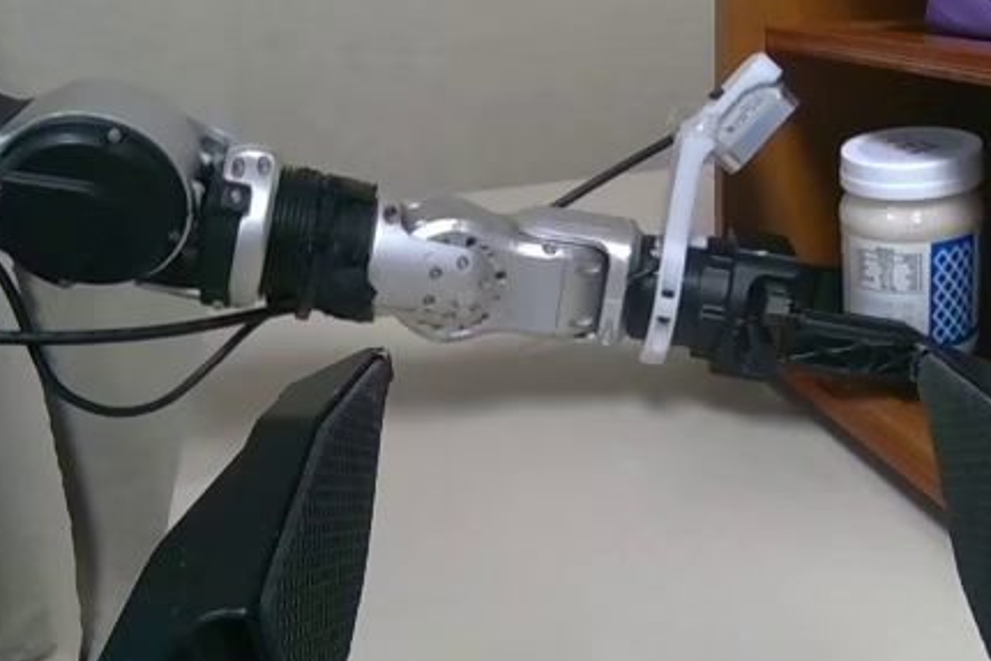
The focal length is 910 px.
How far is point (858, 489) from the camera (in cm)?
33.8
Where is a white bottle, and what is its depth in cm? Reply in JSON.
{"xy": [911, 201], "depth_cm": 32.7}
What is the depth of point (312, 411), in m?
0.089
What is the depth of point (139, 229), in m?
0.301
